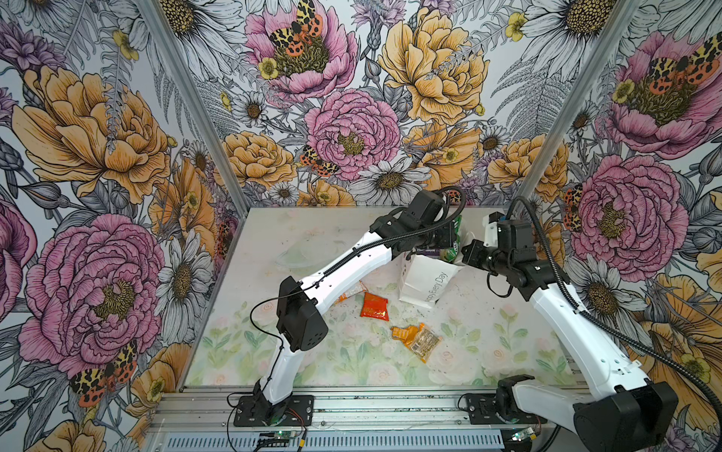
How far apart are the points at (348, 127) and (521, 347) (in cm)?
89.9
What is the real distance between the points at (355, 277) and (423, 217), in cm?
19.3
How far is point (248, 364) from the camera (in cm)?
83.0
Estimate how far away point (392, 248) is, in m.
0.55
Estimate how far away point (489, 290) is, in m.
0.67
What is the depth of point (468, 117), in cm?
96.8
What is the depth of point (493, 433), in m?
0.73
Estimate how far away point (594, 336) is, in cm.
44.9
